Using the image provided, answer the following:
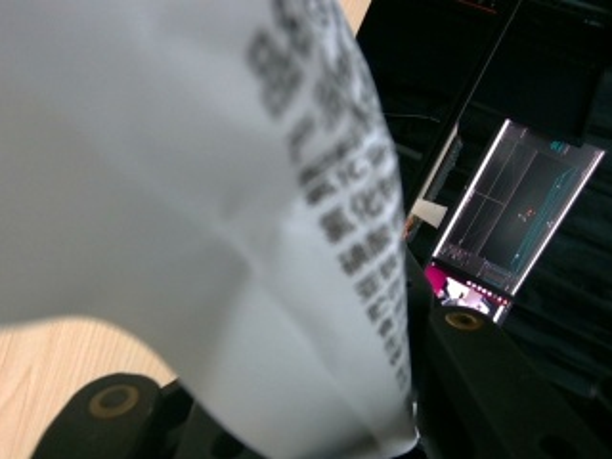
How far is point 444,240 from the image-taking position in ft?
4.815

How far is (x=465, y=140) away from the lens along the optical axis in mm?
1474

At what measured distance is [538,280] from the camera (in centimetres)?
224.5

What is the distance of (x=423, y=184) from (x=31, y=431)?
105.6 cm

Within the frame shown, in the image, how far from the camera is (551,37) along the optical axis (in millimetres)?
1478

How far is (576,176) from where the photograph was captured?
139.4cm

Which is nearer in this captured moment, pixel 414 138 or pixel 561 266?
pixel 414 138

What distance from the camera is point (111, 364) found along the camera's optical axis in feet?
1.202

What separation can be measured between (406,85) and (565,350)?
1.735 m

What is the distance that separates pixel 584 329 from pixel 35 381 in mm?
2642

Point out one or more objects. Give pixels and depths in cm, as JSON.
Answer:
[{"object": "lit screen", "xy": [521, 217], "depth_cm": 143.3}]

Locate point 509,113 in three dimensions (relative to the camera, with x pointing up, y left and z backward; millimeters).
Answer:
(394, -692, -1420)

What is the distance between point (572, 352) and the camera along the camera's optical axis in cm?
229.9

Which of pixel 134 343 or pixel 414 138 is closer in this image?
pixel 134 343

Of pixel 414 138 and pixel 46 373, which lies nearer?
pixel 46 373

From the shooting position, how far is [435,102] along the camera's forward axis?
1632mm

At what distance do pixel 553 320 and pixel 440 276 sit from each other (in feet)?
4.012

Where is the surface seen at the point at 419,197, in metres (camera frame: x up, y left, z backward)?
(0.090, -0.324, -1.194)
